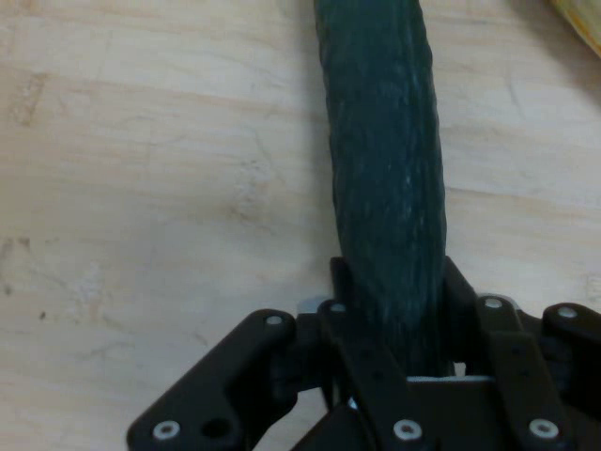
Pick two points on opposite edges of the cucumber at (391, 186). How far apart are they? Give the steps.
Physical span ~ 3.4 cm
Edges: (333, 192), (443, 181)
Span in the image = sqrt((443 - 333)**2 + (192 - 181)**2) = 111 px
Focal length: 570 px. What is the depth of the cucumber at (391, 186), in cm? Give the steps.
Distance from the camera = focal length * physical span / span in the image = 570 * 3.4 / 111 = 17.5 cm
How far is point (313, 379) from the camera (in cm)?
14.8
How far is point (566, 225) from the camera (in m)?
0.21
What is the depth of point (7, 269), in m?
0.21
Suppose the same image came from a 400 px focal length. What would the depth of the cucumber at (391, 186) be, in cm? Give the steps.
Distance from the camera = focal length * physical span / span in the image = 400 * 3.4 / 111 = 12.3 cm
